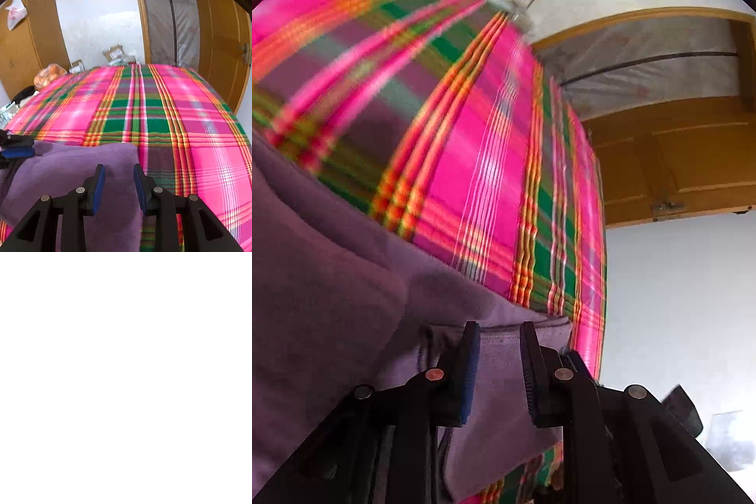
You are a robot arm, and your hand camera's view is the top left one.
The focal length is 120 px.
Prompt: please estimate depth for the spot at (193, 48)
Roughly is fine.
Response: 125 centimetres

Prompt: Checking: how far is the spot at (83, 210) from my camera right now? Roughly is fine.
Response: 6 centimetres

Prompt: The spot at (123, 154) — depth? Roughly is fine.
Response: 14 centimetres

Prompt: Is the camera closer to the spot at (187, 62) than to the spot at (45, 101)? Write 1 for yes and 0 for no.
Response: 0

